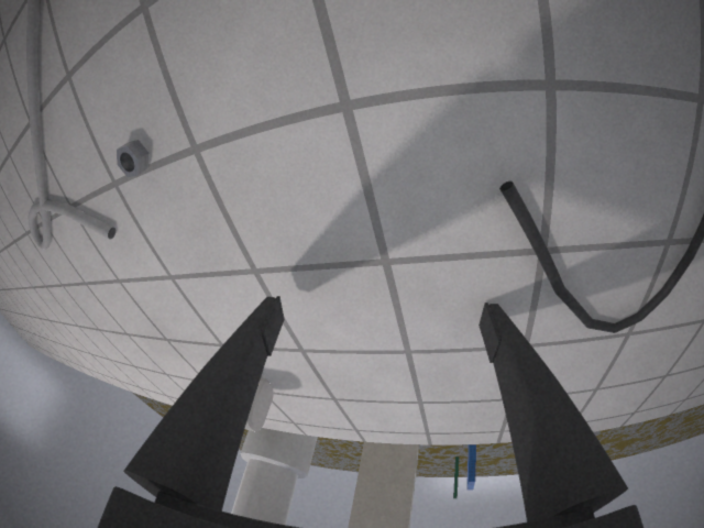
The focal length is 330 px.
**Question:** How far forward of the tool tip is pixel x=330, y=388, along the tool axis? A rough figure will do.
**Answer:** 2cm

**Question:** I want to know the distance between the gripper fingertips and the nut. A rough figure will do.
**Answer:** 11cm

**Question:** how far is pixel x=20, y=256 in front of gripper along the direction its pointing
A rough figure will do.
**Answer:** 5cm

